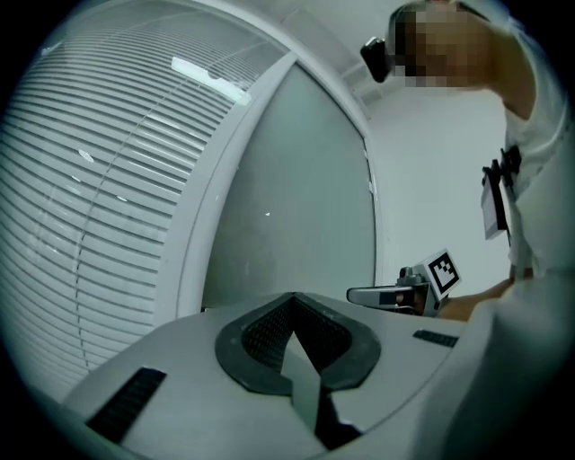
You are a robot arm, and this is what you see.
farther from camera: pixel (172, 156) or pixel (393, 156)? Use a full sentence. As for pixel (172, 156) and pixel (393, 156), the farther away is pixel (393, 156).
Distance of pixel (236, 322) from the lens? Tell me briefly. Judging by eye, pixel (236, 322) is 6.3 cm from the camera.
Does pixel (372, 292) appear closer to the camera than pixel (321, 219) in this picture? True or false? True
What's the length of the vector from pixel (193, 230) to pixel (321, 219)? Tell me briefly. The 3D distance between pixel (193, 230) and pixel (321, 219) comes to 37.7 cm.
